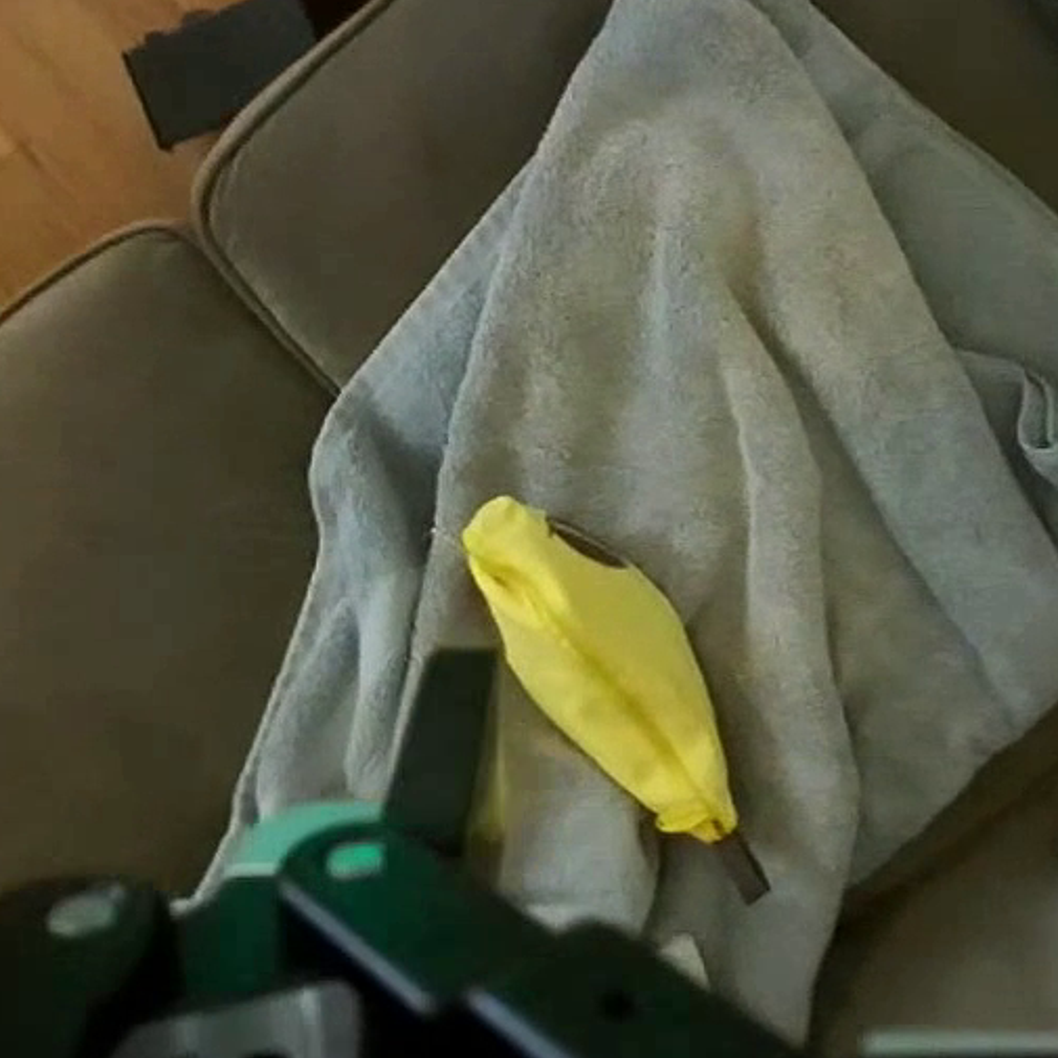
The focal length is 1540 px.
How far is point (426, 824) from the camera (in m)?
0.125
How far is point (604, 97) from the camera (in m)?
0.747
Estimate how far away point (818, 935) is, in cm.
80.7
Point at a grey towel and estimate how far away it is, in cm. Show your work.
Pixel: (765, 344)
Endpoints: (383, 343), (986, 757)
Apparent size = √((986 - 383)² + (757 - 343)²) = 731 px
Physical size ≈ 38.4 cm
Distance = focal length × physical size / apparent size = 1540 × 38.4 / 731 = 80.9 cm
